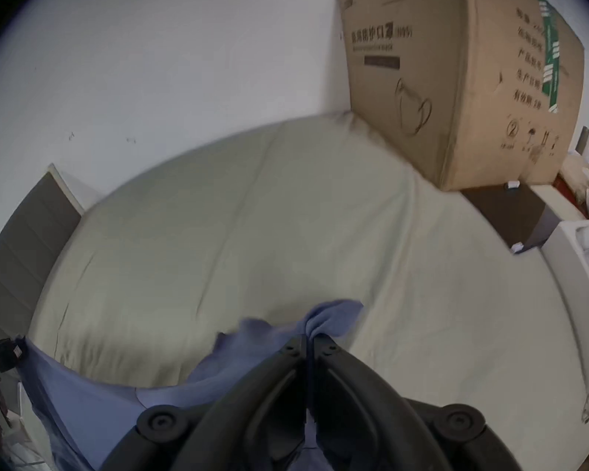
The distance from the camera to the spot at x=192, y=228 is 375 mm.
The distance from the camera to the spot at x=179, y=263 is 319 mm.
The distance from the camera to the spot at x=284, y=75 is 636 mm.
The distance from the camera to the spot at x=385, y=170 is 388 mm.
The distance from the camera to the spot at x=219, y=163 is 566 mm.
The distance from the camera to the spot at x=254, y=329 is 215 mm.
